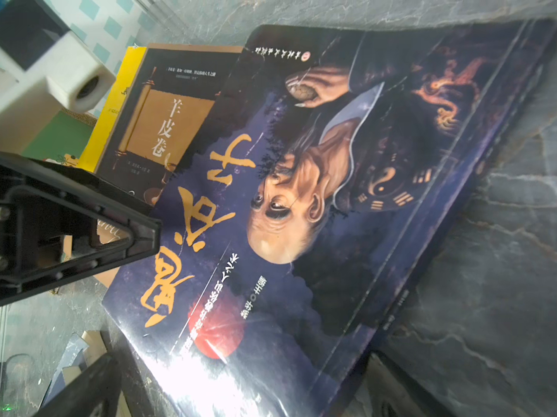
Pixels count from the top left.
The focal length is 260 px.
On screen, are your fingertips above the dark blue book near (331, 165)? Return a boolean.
false

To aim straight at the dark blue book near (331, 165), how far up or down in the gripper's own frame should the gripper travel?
5.7 cm up

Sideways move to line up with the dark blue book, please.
3.9 cm to the right

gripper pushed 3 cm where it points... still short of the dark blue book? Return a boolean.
true

